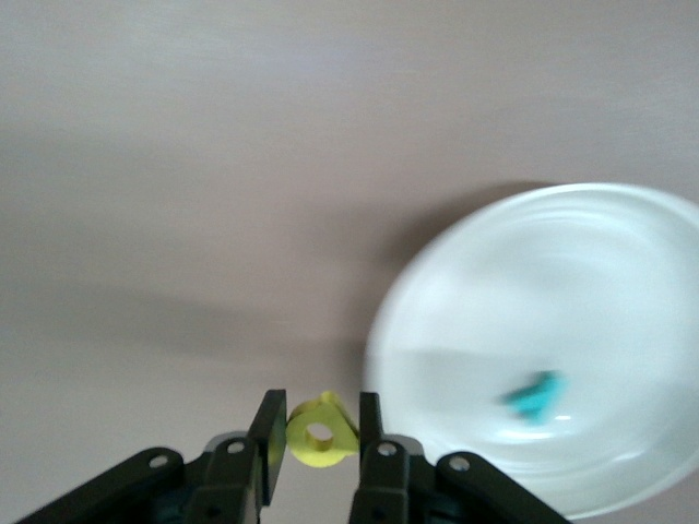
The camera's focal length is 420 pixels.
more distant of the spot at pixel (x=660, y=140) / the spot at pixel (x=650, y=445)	the spot at pixel (x=650, y=445)
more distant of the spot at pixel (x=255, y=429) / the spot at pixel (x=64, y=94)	the spot at pixel (x=64, y=94)
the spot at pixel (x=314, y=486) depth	11 inches
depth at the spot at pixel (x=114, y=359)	10 inches
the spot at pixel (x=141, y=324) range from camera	10 inches
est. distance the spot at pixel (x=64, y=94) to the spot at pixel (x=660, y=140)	12 inches
